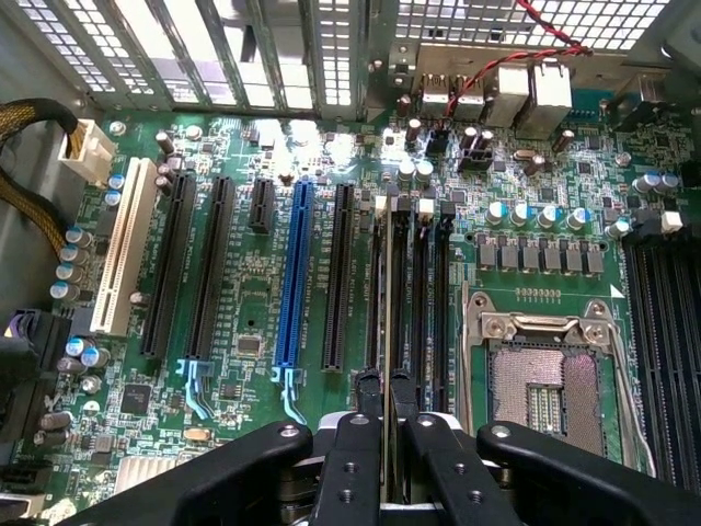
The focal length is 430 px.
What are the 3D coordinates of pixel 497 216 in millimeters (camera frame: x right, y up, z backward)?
(71, 25, -208)

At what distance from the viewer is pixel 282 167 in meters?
0.225

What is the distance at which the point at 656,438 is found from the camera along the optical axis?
185 millimetres

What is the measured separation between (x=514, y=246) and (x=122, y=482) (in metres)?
0.202

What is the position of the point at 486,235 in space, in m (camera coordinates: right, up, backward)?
(0.068, 0.016, -0.213)

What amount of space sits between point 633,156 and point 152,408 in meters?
0.270

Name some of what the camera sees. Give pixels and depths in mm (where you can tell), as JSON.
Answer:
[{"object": "ram", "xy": [389, 286]}, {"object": "CPU socket", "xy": [542, 373], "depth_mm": 193}]

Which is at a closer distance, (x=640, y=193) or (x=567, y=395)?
(x=567, y=395)

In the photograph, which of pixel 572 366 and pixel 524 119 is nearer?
pixel 572 366

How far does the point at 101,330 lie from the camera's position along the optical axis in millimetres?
187

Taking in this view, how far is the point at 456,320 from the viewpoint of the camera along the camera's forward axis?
0.200m

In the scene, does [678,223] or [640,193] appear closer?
[678,223]

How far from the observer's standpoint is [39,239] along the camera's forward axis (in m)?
0.201

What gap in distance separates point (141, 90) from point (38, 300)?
0.378 ft

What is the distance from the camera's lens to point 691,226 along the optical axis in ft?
0.649

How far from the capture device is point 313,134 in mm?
230

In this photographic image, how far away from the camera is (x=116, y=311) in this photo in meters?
0.190

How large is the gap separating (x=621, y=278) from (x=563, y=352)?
0.049 meters
